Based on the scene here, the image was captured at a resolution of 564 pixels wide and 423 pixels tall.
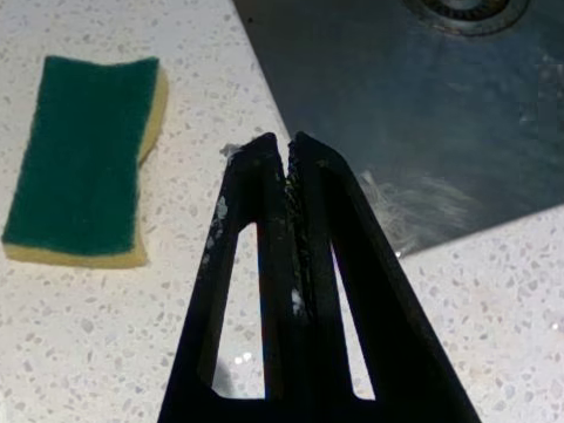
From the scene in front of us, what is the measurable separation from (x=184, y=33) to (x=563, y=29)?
0.390 meters

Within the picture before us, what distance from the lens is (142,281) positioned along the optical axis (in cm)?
33.0

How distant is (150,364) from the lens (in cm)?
31.1

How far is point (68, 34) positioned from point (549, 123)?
39.5 cm

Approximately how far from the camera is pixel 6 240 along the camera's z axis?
33.3 cm

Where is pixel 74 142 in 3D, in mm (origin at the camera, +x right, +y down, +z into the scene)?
(-103, -34, 366)

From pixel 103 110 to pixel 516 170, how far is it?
354mm

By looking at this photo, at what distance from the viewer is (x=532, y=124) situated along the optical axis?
62.1 cm

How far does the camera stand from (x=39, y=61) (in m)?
0.394

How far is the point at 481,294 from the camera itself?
1.074 feet

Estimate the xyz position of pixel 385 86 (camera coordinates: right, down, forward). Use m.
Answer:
(0.083, -0.104, 0.635)

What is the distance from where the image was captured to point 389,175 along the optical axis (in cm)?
59.9

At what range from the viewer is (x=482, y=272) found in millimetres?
332

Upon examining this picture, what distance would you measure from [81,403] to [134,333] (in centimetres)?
3.6

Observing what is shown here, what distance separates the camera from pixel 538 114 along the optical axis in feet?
2.053

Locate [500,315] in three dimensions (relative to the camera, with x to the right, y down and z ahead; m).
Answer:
(0.089, 0.043, 0.324)

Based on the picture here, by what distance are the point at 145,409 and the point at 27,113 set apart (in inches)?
6.63

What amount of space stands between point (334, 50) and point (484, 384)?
397 mm
